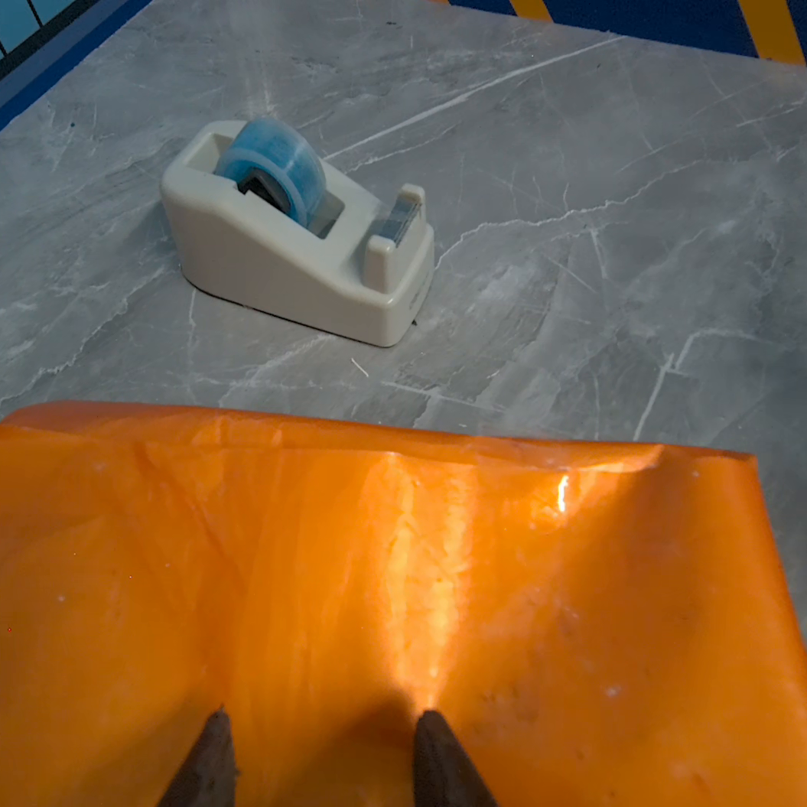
Prompt: Benchmarked against the wrapping paper at (147, 565), is the white tape dispenser farther or closer from the viewer's standpoint?
Response: farther

Prompt: Relative to the photo, should the white tape dispenser be pushed down or up so it arrives at the wrapping paper at (147, 565)?
Response: down

Prompt: As the image shows it, is the white tape dispenser left or right of the wrapping paper at (147, 565)?
Response: right

